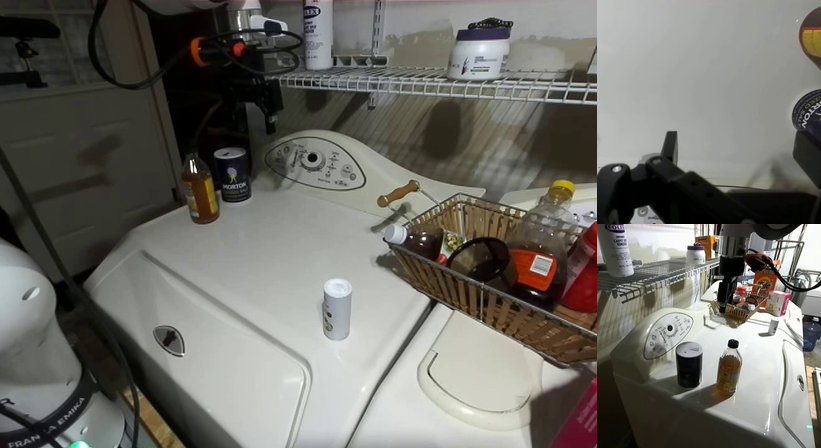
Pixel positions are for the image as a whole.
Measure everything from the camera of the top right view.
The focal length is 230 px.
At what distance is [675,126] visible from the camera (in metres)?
0.404

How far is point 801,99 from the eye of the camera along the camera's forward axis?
38.2 cm

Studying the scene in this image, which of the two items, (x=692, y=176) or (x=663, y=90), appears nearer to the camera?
(x=692, y=176)

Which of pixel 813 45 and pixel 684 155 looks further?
pixel 684 155

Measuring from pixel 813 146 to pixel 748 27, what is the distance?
0.253 m

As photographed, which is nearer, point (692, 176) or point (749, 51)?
point (692, 176)

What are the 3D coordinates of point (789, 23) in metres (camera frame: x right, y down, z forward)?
(0.119, -0.130, 0.346)

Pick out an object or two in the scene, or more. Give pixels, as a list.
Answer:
- panel (644,217)

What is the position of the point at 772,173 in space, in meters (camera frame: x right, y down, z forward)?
(0.119, 0.116, 0.437)

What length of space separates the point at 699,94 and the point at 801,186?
0.255m

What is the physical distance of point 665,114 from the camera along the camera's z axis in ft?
1.301

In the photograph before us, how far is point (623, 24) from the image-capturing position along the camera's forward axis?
13.47 inches

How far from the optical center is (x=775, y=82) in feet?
1.241

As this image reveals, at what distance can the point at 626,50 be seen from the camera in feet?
1.168

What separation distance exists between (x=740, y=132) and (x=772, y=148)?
2.61 inches

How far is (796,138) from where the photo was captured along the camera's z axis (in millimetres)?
164

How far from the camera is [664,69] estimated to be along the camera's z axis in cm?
36.8

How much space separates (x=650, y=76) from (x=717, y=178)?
225mm
